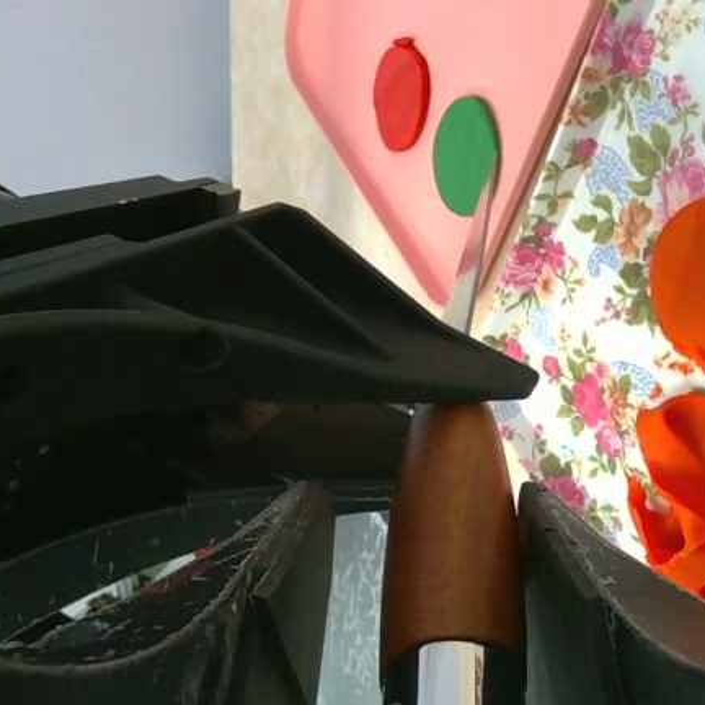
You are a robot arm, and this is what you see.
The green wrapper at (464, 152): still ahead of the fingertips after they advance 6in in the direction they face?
yes
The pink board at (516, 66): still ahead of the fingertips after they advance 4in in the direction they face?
yes
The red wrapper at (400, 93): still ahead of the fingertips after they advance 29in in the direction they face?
no
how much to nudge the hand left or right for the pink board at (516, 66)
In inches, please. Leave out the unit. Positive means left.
-1.6
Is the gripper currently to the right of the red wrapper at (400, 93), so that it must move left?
yes
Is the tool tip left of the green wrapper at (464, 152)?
yes
